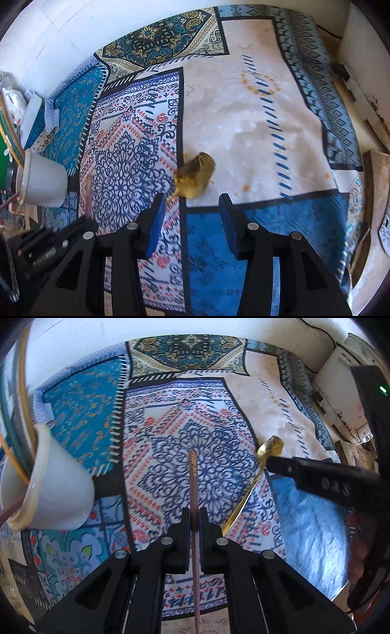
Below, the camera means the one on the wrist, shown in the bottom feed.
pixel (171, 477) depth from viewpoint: 160 mm
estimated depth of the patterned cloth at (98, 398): 188 mm
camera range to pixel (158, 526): 141 mm
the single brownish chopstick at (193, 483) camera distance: 120 mm
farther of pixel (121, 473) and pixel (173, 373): pixel (173, 373)
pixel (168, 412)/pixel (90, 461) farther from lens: pixel (168, 412)
